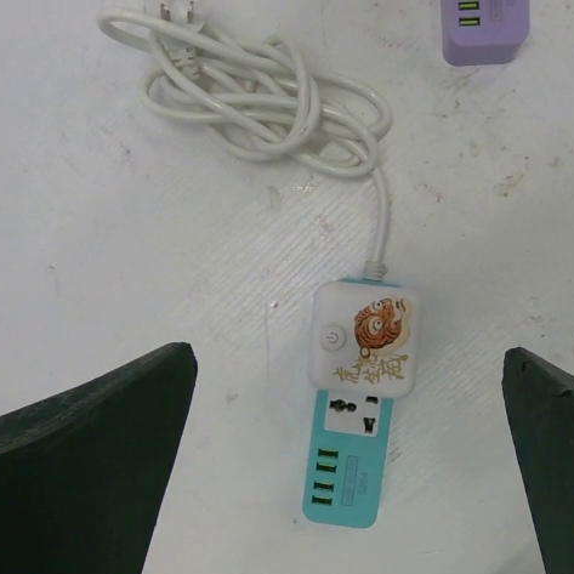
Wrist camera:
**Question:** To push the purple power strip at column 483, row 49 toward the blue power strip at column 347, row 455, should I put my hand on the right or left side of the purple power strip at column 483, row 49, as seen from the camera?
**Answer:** right

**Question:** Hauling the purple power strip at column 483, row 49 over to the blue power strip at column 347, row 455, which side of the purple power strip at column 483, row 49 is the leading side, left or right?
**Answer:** left

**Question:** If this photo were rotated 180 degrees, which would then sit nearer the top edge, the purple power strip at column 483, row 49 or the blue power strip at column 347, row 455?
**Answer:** the blue power strip

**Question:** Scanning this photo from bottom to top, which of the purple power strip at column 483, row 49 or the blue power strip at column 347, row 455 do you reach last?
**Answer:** the purple power strip

